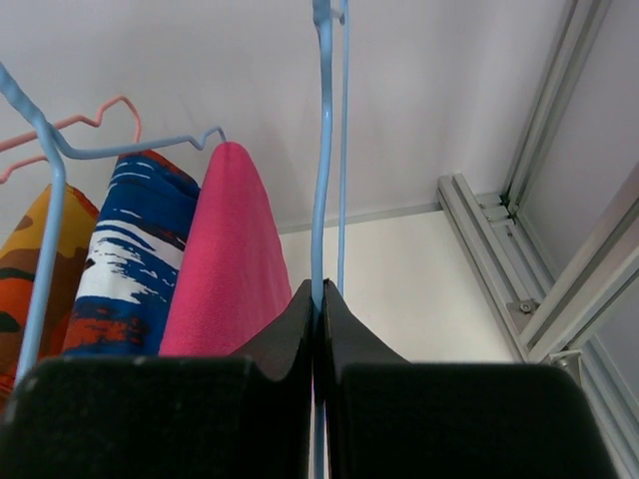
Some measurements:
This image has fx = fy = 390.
> Check whether pixel (x=198, y=224) lies at a greater depth than pixel (x=78, y=125). (yes/no)
no
> Guess how far pixel (x=114, y=118) is from the lens. Give it in cm.
46.7 cm
> I'm wondering how far pixel (x=198, y=224) is from pixel (x=275, y=233). Give it in cm.
15.0 cm
> Tell me the distance from the viewpoint to pixel (x=385, y=71). Give it in cm.
46.6 cm
> Does pixel (x=28, y=22) or pixel (x=504, y=64) sit farther from the camera?
pixel (x=504, y=64)
> Judging from the image, how far is pixel (x=504, y=64) from pixel (x=78, y=125) in cm?
52.7 cm
